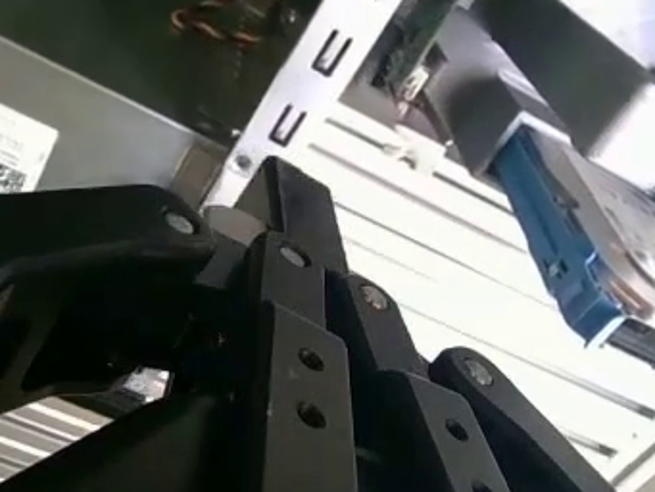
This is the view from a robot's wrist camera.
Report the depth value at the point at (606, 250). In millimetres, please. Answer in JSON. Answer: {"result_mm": 287}
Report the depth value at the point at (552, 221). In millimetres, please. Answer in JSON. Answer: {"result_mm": 299}
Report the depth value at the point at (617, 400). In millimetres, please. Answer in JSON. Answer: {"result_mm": 503}
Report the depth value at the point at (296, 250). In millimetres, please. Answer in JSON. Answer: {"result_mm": 122}
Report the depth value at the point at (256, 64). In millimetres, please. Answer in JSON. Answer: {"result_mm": 268}
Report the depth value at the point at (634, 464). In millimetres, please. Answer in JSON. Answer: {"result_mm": 535}
